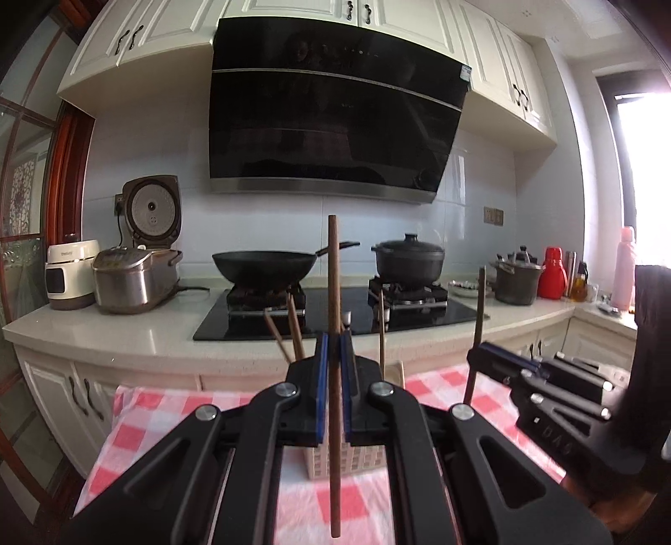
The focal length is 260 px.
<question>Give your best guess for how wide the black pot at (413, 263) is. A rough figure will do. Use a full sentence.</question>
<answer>The width across the black pot at (413, 263) works out to 22 cm.</answer>
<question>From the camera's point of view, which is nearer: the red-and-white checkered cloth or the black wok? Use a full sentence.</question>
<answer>Of the two, the red-and-white checkered cloth and the black wok, the one nearest the camera is the red-and-white checkered cloth.</answer>
